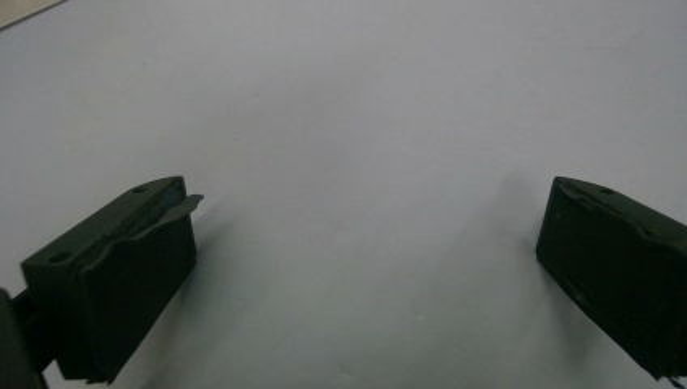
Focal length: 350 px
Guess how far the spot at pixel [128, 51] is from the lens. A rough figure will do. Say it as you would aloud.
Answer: Five inches
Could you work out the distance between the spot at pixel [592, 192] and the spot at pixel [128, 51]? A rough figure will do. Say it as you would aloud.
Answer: Six inches
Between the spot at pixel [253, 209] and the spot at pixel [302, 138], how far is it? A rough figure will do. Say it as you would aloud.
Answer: One inch
